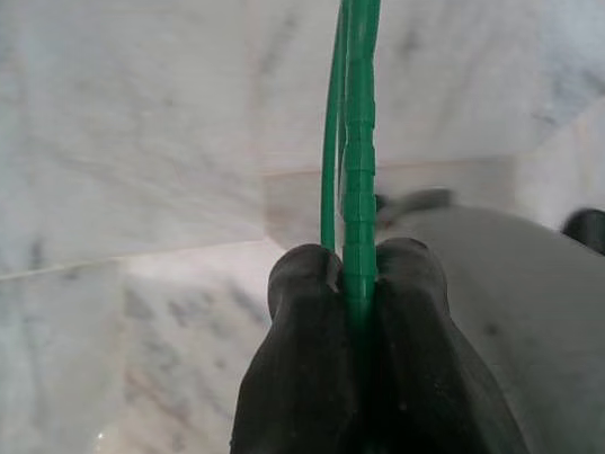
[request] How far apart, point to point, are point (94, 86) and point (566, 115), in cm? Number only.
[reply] 62.9
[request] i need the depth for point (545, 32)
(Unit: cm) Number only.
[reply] 56.2
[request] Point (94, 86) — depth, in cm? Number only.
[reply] 62.4
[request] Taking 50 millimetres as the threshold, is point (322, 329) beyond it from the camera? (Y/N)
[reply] Y.
